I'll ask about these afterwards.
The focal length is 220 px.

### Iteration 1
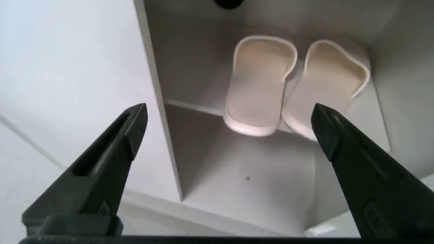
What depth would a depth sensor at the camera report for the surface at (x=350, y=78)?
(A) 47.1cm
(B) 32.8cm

(B)

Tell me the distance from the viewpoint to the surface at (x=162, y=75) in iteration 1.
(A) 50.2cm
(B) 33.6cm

(B)


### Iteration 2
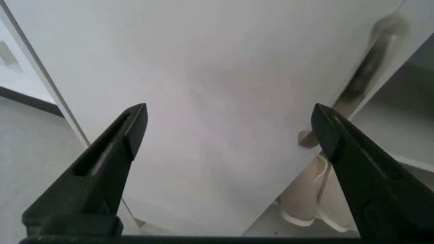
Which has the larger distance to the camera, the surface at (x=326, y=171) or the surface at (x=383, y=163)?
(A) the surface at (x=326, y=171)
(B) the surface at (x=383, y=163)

(A)

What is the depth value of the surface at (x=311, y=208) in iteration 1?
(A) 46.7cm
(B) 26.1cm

(A)

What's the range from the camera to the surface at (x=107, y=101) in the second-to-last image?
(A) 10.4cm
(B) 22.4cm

(B)

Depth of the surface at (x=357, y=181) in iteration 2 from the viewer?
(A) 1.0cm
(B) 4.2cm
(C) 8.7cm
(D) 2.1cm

(C)

